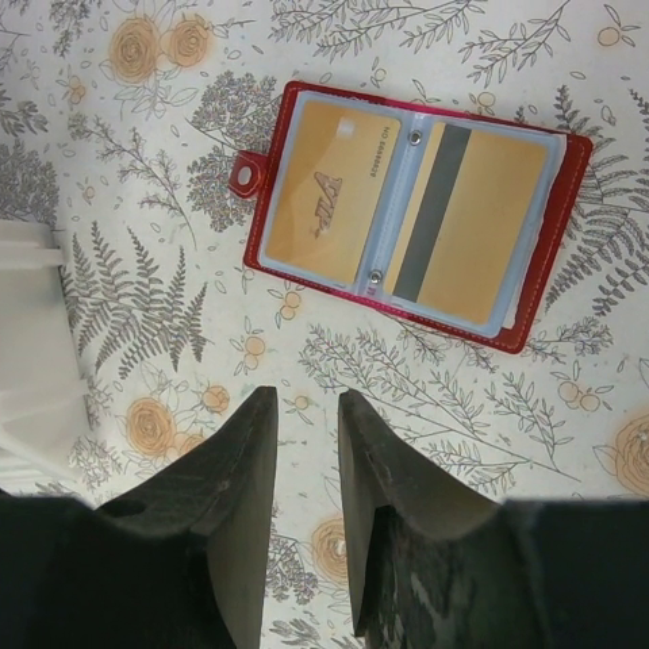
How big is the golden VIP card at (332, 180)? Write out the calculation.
Physical size ≈ 8.7 cm
Edge pixels: (307, 272), (352, 107)
Size in pixels = √((352 − 307)² + (272 − 107)²) = 171 px
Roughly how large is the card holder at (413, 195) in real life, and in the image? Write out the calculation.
Physical size ≈ 15.7 cm
Edge pixels: (270, 153), (556, 249)
Size in pixels = √((556 − 270)² + (249 − 153)²) = 302 px
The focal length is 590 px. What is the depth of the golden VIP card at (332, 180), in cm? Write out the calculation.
Distance = focal length × physical size ÷ size in pixels = 590 × 8.7 ÷ 171 = 30.0 cm
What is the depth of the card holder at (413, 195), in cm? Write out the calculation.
Distance = focal length × physical size ÷ size in pixels = 590 × 15.7 ÷ 302 = 30.7 cm
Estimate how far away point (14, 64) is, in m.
0.400
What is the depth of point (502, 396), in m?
0.288
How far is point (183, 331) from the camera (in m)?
0.363
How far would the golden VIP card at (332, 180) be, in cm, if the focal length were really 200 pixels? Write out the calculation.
Distance = focal length × physical size ÷ size in pixels = 200 × 8.7 ÷ 171 = 10.2 cm
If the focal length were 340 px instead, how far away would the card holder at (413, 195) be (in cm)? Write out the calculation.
Distance = focal length × physical size ÷ size in pixels = 340 × 15.7 ÷ 302 = 17.7 cm
